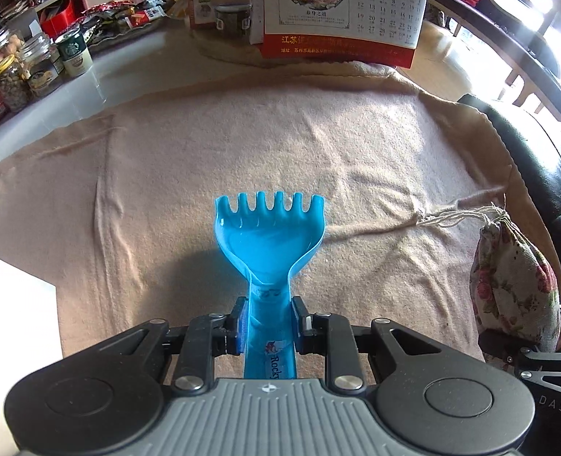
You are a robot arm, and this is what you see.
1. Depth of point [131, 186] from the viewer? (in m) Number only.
0.248
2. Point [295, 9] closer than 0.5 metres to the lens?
Yes.
